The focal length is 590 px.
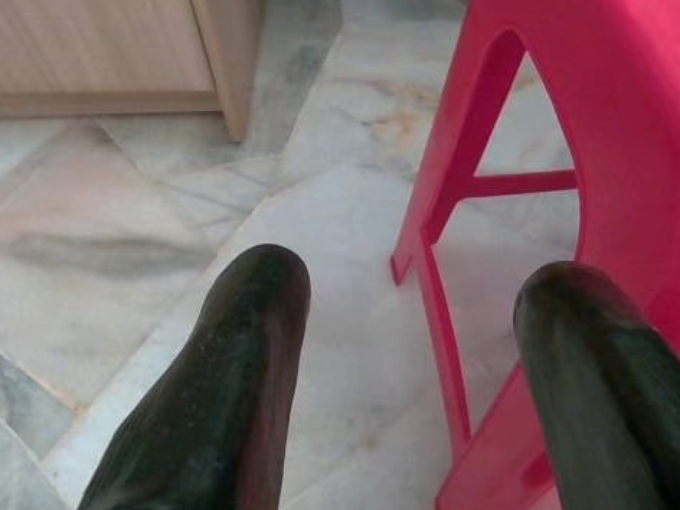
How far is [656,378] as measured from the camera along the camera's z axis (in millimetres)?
64

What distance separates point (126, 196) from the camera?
0.773 metres

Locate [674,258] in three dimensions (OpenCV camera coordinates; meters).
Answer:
(0.110, 0.001, 0.187)

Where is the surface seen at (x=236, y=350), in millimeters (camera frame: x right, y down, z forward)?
(-12, 11, 69)

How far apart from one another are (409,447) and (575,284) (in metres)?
0.520

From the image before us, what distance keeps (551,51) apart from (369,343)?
424 millimetres

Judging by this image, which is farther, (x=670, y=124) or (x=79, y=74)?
(x=79, y=74)

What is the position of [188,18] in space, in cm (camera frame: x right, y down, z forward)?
(-16.3, -25.5, 64.0)

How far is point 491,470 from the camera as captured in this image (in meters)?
0.378

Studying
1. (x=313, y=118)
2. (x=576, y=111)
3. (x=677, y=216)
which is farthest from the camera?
(x=313, y=118)

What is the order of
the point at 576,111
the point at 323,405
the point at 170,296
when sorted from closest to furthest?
the point at 576,111, the point at 323,405, the point at 170,296

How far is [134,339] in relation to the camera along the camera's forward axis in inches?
25.92

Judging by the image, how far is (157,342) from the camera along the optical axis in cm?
65.5

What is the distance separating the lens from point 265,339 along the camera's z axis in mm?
73

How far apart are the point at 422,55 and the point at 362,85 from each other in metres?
0.114

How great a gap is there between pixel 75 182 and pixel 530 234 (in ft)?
1.939

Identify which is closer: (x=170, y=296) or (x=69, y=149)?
(x=170, y=296)

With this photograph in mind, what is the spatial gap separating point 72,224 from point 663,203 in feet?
2.355

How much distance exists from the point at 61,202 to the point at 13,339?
195 mm

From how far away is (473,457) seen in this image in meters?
0.416

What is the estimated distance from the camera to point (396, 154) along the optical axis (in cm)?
79.0

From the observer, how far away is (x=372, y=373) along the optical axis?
0.619 meters

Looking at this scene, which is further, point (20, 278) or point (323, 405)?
point (20, 278)
